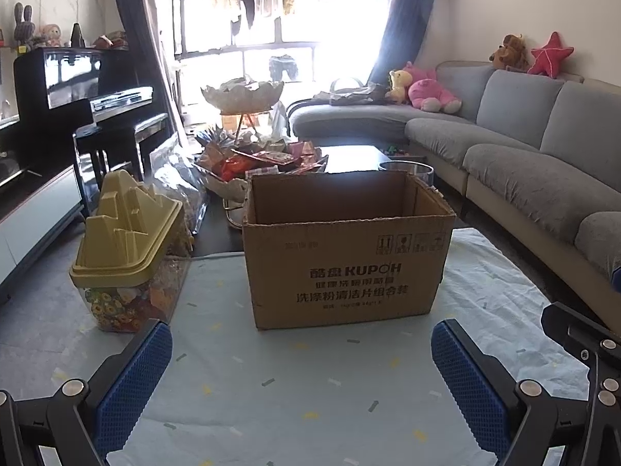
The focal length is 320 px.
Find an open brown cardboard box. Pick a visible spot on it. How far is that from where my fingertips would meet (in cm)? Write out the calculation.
Where the fingertips would meet: pixel (301, 314), depth ≈ 13.1 cm
Open brown cardboard box: pixel (346, 262), depth ≈ 33.3 cm
Forward = object depth - fingertip depth = 33.3 - 13.1 = 20.2 cm
Right of the fingertips ≈ 4.8 cm
Down from the fingertips ≈ -0.2 cm
Distance = √(forward² + right² + down²) = √(20.2² + 4.8² + (-0.2)²) = 20.8 cm
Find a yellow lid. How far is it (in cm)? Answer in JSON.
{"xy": [125, 252], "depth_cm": 33.0}
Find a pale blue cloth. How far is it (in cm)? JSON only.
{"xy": [284, 417], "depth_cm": 27.2}
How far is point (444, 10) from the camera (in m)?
2.266
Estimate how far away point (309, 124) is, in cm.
195.8
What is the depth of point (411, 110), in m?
2.087
